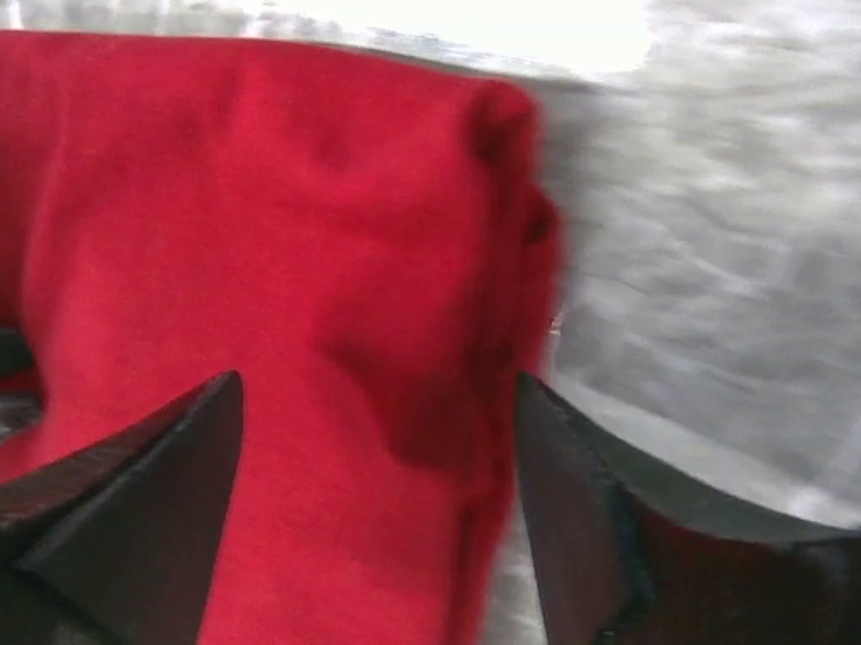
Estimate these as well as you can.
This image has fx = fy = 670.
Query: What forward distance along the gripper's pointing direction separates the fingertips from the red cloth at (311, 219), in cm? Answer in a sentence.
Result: The approach depth from the fingertips to the red cloth at (311, 219) is about 3.7 centimetres.
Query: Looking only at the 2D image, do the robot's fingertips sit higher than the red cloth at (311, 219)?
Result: No.
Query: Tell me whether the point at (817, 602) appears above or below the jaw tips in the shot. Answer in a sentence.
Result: The point at (817, 602) appears below the jaw tips in the shot.
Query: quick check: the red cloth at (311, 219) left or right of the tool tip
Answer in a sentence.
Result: Relative to the end effector, the red cloth at (311, 219) falls on the left.
